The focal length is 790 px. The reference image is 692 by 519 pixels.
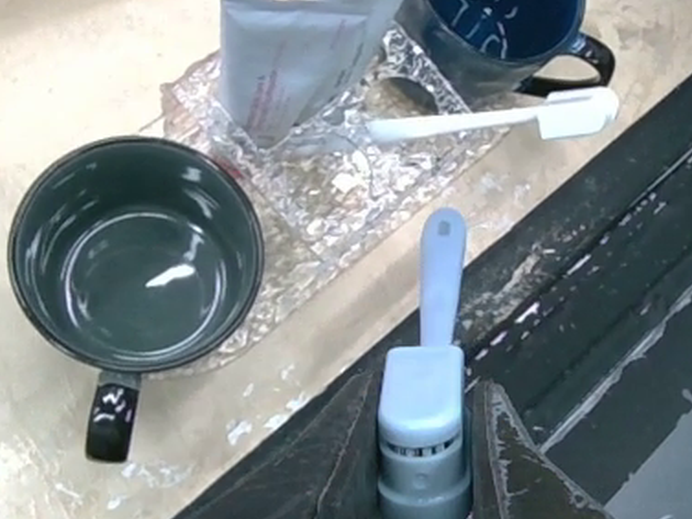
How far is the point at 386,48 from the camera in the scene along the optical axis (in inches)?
14.16

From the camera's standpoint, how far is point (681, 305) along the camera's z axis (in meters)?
0.456

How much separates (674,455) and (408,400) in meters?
0.371

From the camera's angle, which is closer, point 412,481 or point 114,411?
point 412,481

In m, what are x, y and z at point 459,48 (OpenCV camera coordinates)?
(0.053, -0.097, 0.362)

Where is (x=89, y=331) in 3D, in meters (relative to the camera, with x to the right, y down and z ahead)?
(-0.113, 0.032, 0.376)

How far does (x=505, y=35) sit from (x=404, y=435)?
0.384 meters

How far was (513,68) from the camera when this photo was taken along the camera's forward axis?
36.9 cm

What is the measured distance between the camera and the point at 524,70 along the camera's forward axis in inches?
14.71

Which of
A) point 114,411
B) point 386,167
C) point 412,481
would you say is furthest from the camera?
point 386,167

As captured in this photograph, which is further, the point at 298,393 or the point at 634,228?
the point at 634,228

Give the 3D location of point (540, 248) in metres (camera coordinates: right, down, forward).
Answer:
(0.114, -0.006, 0.452)

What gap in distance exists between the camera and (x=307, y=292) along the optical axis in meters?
0.416

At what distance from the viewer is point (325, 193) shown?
34.1 cm

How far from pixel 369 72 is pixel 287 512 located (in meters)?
0.293

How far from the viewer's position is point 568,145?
0.468 m

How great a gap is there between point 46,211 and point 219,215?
0.067 meters

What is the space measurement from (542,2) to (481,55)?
0.247 ft

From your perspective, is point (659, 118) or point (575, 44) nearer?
point (575, 44)

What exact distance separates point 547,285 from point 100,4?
28.0 cm

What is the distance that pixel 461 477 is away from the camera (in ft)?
0.306

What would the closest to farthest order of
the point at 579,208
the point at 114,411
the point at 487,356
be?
the point at 114,411
the point at 487,356
the point at 579,208

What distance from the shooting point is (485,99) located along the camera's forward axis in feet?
1.346
